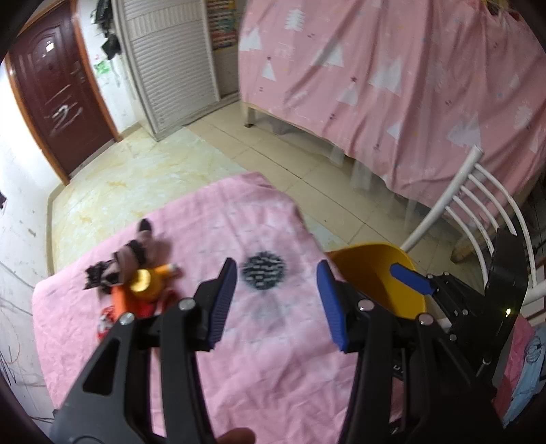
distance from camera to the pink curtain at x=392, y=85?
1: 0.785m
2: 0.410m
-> 1: 0.785m
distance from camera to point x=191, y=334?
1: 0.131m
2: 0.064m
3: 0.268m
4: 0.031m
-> 2: 0.064m
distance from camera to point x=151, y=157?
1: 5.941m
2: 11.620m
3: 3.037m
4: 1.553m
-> 4: 1.553m
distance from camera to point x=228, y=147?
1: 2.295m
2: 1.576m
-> 2: 1.576m
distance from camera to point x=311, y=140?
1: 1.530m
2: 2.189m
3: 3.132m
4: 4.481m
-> 1: 1.530m
